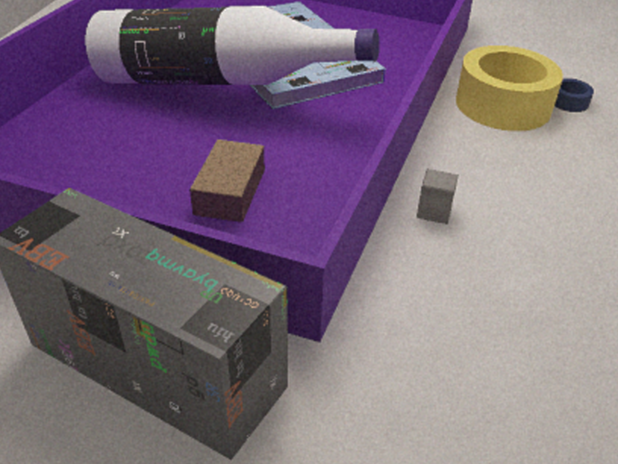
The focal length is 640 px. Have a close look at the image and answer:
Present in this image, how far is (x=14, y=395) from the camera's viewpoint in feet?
1.406

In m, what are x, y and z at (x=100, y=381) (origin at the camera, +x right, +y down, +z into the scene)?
(-0.137, 0.099, 0.430)

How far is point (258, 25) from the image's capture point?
62.6cm

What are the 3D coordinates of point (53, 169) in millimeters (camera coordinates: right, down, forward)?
(-236, -58, 614)

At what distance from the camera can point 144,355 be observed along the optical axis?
14.67 inches

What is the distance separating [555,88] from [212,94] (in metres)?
0.373

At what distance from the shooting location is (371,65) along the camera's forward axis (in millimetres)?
753

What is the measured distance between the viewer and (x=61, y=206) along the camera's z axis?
1.378 feet

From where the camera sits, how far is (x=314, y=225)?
561mm

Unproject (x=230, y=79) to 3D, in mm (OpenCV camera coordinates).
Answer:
(-78, -154, 660)

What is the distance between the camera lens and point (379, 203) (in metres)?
0.559

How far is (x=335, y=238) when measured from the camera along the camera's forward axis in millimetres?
439

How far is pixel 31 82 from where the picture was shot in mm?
690
